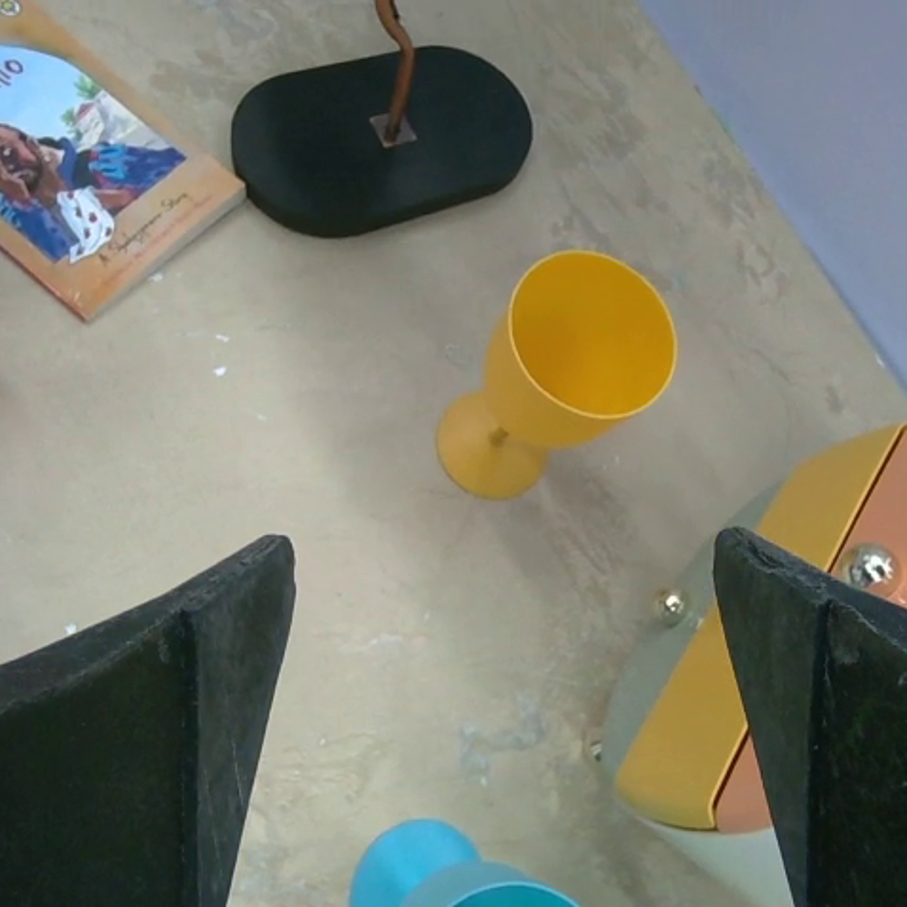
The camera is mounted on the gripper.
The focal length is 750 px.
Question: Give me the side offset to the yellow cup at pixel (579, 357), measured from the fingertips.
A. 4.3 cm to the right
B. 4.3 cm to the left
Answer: A

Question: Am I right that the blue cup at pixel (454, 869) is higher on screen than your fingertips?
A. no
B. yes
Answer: A

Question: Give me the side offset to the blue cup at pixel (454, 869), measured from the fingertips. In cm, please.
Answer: 1.9 cm to the left

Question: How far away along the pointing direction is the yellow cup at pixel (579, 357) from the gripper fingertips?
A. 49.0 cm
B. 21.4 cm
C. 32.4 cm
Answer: B

